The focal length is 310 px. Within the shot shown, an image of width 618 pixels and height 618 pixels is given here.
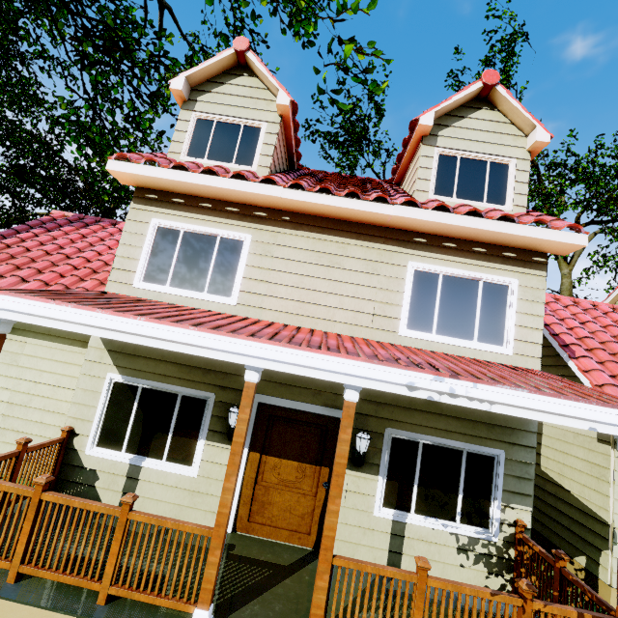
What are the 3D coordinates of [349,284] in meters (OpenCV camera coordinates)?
(0.74, -0.46, 5.73)

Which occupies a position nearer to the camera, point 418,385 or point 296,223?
point 418,385

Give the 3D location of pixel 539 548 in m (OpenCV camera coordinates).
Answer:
(3.33, 3.47, 4.47)

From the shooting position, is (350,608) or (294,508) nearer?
(350,608)

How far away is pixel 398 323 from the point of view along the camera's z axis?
5.58 meters

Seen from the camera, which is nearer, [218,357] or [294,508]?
[218,357]

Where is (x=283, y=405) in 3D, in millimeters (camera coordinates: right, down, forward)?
(-444, 1669, 5367)

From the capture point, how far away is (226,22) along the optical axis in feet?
53.2

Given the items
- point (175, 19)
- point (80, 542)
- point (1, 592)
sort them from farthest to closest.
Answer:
point (175, 19) → point (80, 542) → point (1, 592)

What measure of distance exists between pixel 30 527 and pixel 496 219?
27.0 feet

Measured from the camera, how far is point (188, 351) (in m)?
3.62

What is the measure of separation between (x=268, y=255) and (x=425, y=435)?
4.22 meters

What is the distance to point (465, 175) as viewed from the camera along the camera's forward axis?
608cm

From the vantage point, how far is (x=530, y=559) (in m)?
4.61

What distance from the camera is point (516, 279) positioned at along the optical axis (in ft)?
18.5

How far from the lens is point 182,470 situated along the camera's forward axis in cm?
524

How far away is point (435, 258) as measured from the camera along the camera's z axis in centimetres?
577

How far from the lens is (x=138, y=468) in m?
5.27

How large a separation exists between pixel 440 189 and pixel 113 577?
7.57 meters

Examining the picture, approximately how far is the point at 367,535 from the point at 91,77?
605 inches

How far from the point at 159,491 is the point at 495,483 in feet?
18.4

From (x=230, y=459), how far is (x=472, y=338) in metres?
4.50

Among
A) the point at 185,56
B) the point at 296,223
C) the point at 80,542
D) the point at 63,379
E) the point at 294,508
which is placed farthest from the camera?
the point at 185,56
